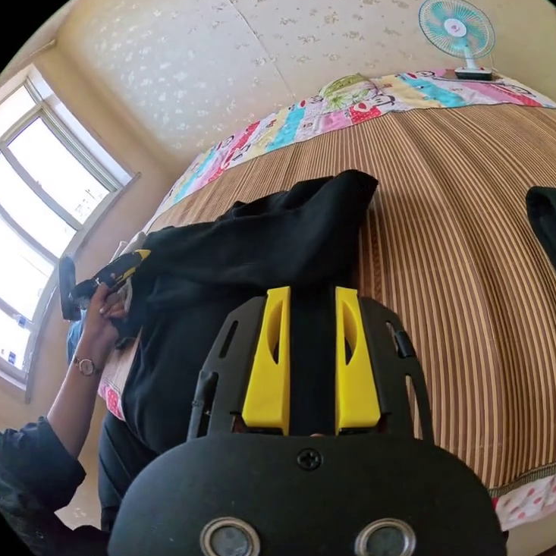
I'd like the distance from the camera to the point at x=251, y=123. Use centimeters. Round it.
~144 cm
In three-dimensional space, how far apart are the point at x=418, y=235 and the point at x=314, y=112? Use centimeters. Round it.
~109 cm
How far is the point at x=369, y=183 from me, looking through this camera? Use centimeters. Round it.
~30 cm
Please tell me whether the point at x=361, y=146 or the point at x=168, y=208 is farther from the camera.
the point at x=168, y=208
Does the camera see the point at x=486, y=213 at a greater distance than the point at x=314, y=112?
no
